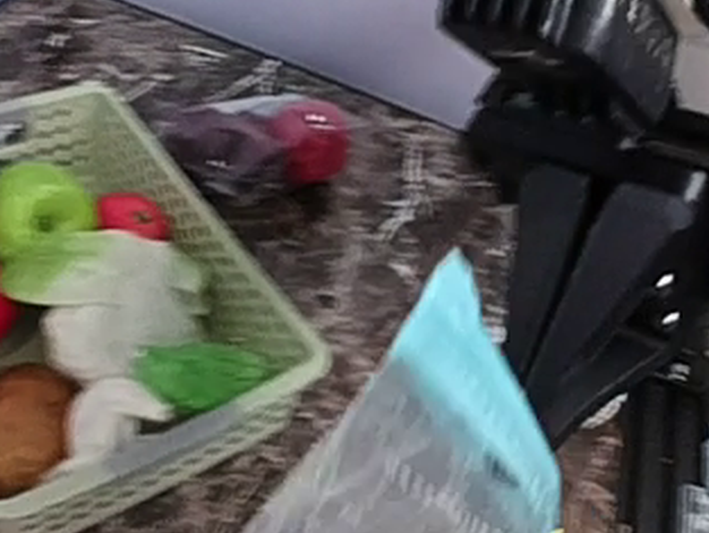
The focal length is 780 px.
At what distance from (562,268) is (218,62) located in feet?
2.13

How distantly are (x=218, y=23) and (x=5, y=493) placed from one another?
65.7cm

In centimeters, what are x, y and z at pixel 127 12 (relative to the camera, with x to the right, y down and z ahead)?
(-25.1, -27.4, 79.7)

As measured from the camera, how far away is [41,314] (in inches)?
19.29

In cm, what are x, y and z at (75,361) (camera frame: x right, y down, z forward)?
(-15.0, 5.3, 40.0)

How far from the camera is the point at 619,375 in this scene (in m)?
0.20

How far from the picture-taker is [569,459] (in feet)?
1.72

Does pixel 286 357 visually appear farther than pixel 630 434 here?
No

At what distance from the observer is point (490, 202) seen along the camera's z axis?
71.5cm

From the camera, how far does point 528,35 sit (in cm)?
12.5

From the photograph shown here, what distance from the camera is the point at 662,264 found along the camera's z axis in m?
0.18

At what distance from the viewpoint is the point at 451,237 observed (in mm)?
666

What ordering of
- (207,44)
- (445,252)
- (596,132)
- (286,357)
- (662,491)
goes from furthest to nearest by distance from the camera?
(207,44)
(445,252)
(662,491)
(286,357)
(596,132)

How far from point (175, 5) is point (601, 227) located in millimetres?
815

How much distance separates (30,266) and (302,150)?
10.17 inches

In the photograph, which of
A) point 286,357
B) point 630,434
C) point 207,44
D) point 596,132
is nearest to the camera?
point 596,132

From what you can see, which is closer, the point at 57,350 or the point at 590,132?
the point at 590,132

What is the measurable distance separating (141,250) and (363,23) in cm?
47.4

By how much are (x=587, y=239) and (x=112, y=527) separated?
0.34m

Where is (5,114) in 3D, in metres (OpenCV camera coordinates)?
(-0.249, -0.103, 0.509)

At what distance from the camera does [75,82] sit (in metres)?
0.69

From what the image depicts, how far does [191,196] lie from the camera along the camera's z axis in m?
0.49
